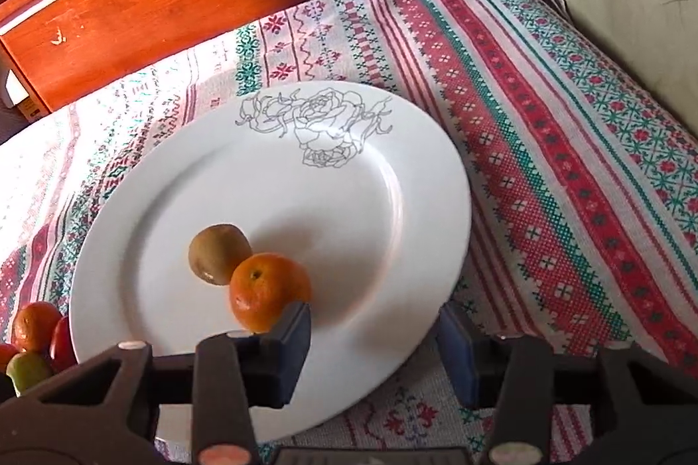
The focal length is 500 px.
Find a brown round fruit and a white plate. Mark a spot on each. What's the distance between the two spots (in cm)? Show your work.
Brown round fruit: pixel (219, 249), depth ≈ 20.1 cm
White plate: pixel (344, 180), depth ≈ 24.0 cm
Offset in the image plane ≈ 5.9 cm
Depth offset = 24.0 − 20.1 = 3.9 cm
Total distance = √(offset in the image plane² + depth offset²) = √(5.9² + 3.9²) = 7.1 cm
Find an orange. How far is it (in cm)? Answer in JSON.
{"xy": [267, 282], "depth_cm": 17.9}
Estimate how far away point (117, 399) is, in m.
0.066
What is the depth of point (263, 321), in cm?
17.8
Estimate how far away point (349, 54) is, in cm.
31.8
